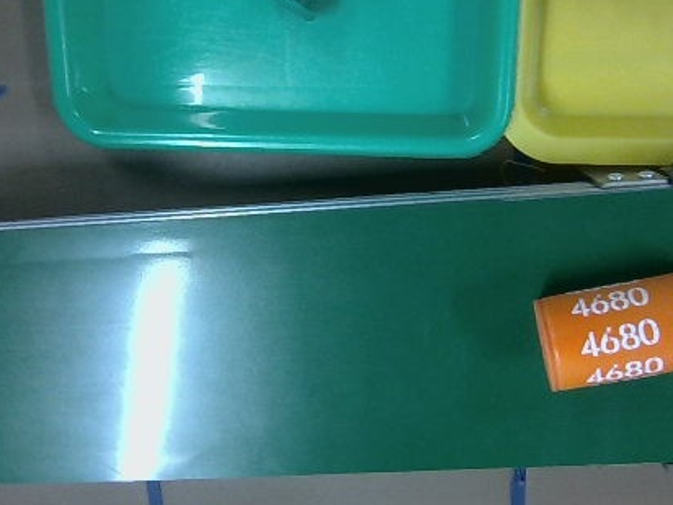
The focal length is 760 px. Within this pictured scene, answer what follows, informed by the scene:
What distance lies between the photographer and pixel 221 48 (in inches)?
17.11

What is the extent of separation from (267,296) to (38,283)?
0.122 meters

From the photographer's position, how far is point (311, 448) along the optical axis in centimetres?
41.8

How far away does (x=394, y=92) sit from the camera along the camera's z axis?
1.393ft

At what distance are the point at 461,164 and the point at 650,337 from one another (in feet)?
0.486

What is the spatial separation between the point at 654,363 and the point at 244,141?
0.789 feet

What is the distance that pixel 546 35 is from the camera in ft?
1.345

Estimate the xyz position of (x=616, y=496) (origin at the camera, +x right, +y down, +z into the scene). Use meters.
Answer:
(0.182, 0.158, 0.479)

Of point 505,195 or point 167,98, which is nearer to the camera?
point 505,195

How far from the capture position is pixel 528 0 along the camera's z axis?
38.7 cm

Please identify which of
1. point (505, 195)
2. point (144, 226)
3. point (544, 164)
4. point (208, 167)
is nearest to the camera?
point (505, 195)

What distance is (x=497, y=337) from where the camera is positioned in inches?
15.32

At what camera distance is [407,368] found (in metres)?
0.399

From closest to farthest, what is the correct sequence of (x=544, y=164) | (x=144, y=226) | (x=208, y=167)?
(x=144, y=226) → (x=544, y=164) → (x=208, y=167)

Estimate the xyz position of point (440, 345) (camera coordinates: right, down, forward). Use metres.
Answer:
(0.054, 0.049, 0.394)

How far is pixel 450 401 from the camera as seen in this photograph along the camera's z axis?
15.76 inches

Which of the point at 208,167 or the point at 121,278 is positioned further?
the point at 208,167

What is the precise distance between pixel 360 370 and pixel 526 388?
8.9 cm

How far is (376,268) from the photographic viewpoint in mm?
388

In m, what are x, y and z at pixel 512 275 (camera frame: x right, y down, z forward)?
(0.089, 0.012, 0.380)

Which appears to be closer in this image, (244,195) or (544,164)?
(544,164)

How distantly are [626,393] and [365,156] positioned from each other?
187mm

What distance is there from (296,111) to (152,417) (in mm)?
188
